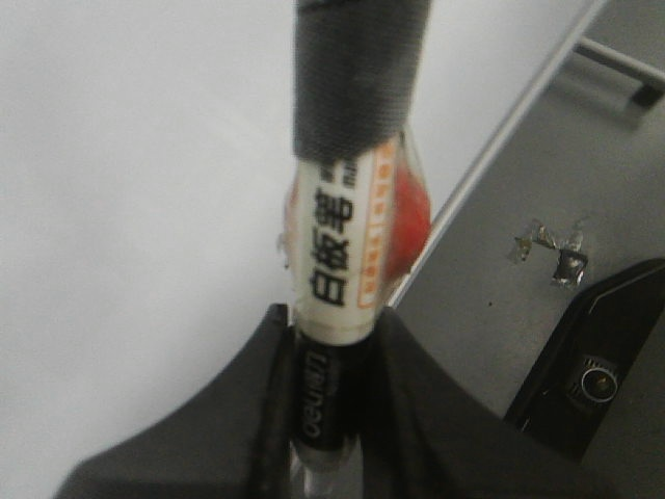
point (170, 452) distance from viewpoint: 6 cm.
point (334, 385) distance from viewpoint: 11 cm.
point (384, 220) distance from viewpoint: 9 cm.
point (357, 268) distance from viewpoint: 9 cm.
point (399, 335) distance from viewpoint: 10 cm.
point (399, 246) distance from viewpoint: 11 cm.
